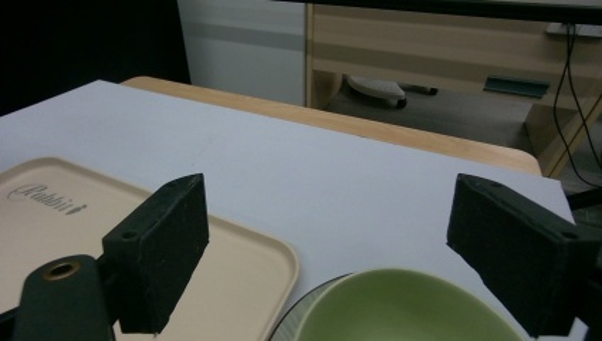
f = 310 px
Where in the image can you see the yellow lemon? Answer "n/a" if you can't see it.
n/a
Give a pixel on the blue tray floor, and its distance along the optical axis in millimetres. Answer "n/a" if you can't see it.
n/a
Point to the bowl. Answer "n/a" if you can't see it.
x=405, y=304
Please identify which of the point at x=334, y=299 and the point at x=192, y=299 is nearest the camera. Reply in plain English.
The point at x=334, y=299 is the nearer one.
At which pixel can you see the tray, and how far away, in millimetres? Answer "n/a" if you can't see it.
x=43, y=206, 328mm
